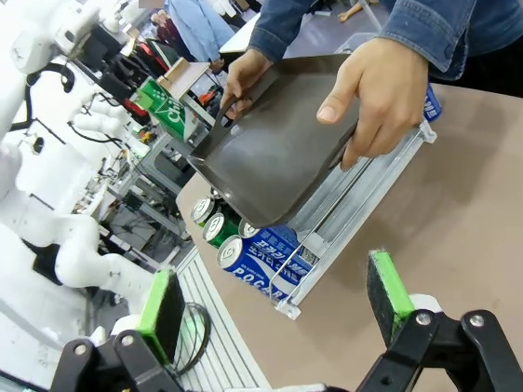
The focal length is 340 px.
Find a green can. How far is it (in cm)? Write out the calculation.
Position in the image: (218, 229)
Opposite edges: (207, 242), (228, 221)
Span in the image = sqrt((228 - 207)^2 + (242 - 221)^2) = 30 px
True span ≈ 4.7 cm
Depth = focal length * true span / span in the image = 340 * 4.7 / 30 = 53.3 cm
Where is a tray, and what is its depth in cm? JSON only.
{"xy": [270, 159], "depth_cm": 50.1}
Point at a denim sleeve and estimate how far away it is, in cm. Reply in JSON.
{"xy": [429, 19], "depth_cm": 31.0}
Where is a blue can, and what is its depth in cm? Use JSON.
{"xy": [234, 259], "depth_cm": 43.7}
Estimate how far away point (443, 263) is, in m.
0.40
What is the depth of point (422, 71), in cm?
33.2
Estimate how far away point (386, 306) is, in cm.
10.8
